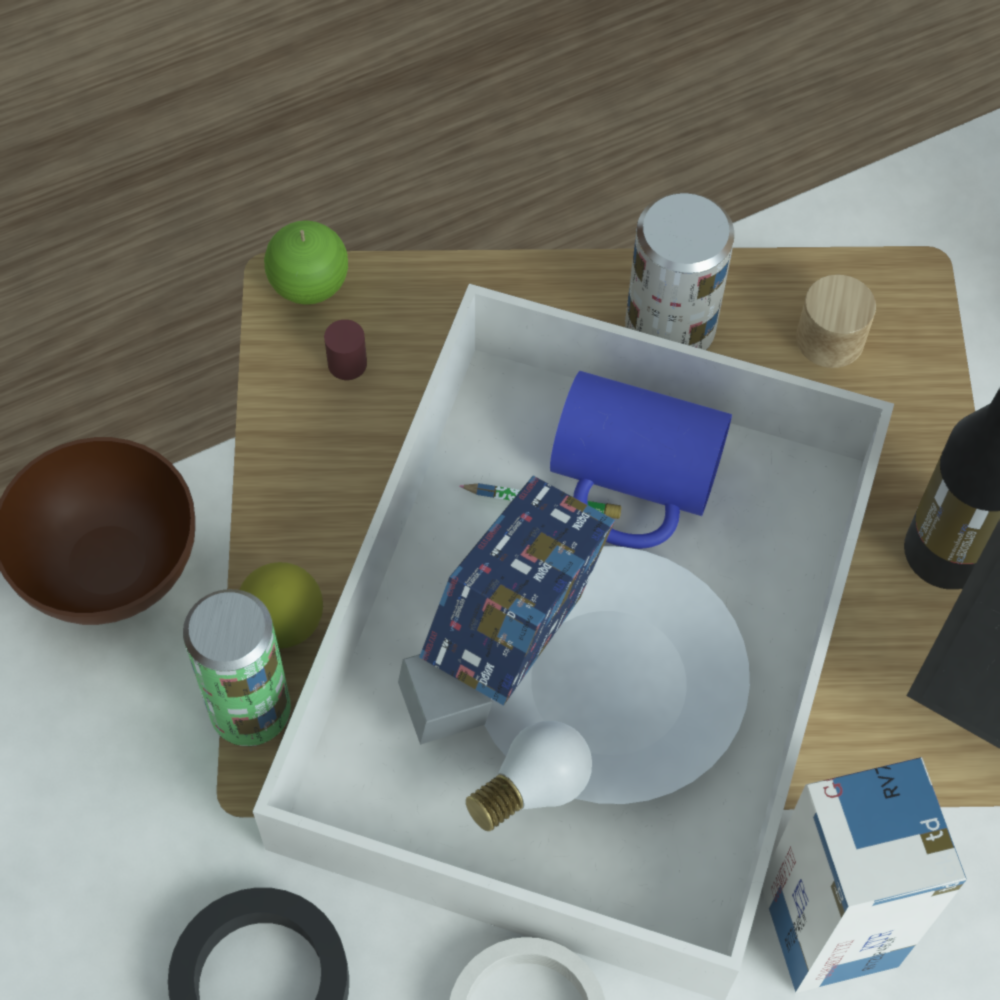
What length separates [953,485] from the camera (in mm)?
1189

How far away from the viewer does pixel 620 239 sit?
222.6cm

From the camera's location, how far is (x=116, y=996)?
115.9 cm

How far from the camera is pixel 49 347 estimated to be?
2148 mm

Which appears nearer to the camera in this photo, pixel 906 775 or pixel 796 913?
pixel 906 775

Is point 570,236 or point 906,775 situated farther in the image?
point 570,236

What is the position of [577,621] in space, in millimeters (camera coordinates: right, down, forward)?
(52, 81, 1270)

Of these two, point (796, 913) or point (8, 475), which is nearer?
point (796, 913)

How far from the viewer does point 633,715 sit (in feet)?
4.07

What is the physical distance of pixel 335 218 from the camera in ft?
7.34

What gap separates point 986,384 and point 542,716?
1.357ft

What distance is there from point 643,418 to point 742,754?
23.0cm

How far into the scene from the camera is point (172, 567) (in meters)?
1.27

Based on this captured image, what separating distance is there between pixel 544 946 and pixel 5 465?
112.8 cm

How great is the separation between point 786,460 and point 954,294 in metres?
0.20

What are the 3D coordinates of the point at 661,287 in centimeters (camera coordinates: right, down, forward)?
(10.9, -14.4, 129.1)

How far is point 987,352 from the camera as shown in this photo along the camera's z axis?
1.38 metres

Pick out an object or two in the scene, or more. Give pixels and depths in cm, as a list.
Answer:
- bulb (534, 774): 115.1 cm
